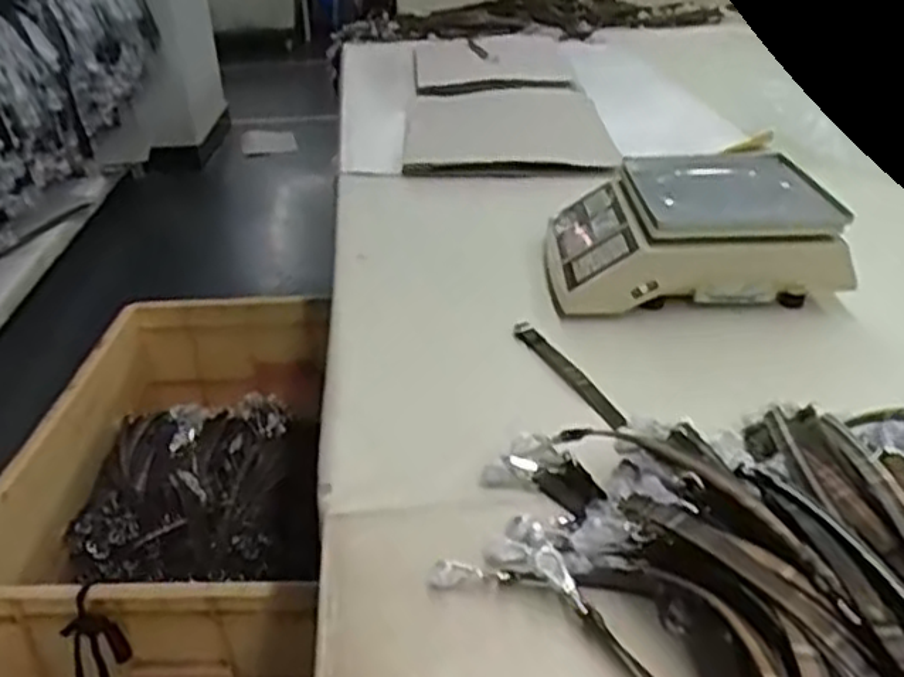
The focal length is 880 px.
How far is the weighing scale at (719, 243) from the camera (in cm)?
111.5
